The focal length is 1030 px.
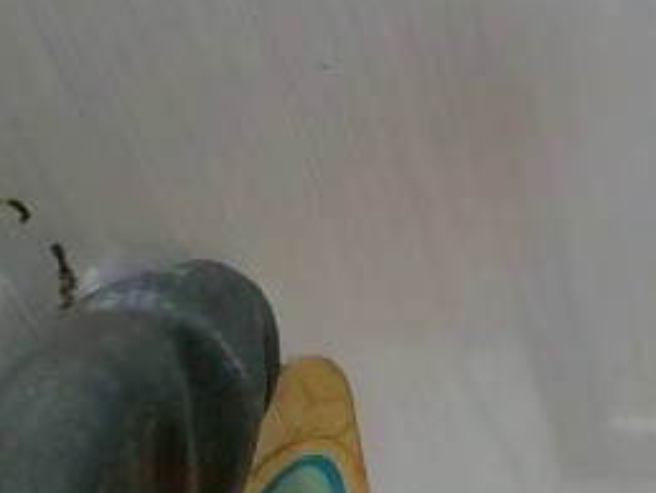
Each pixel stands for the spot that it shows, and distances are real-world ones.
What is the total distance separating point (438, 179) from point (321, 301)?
2.8 centimetres

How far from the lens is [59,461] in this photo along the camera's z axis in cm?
6.7

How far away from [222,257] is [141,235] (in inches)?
0.40

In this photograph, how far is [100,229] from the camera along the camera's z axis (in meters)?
0.097

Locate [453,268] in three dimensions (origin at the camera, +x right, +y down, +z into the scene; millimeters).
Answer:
(18, 3, 143)

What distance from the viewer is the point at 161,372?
8.0cm

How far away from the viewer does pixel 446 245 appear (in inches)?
5.52

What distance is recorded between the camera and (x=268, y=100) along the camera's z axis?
11.2 centimetres

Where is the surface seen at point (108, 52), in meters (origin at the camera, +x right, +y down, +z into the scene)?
(-0.020, -0.018, 0.099)

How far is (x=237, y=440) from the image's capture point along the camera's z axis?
0.090m

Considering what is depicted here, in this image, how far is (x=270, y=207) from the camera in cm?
10.9

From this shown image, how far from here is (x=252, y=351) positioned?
91mm

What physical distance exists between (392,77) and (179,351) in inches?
2.10

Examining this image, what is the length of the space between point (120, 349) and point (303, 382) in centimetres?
4.3

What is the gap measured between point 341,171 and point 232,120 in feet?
0.069

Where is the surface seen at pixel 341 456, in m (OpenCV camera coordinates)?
(0.002, 0.026, 0.128)

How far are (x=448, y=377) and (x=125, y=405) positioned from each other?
82mm

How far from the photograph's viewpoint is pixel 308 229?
113 millimetres
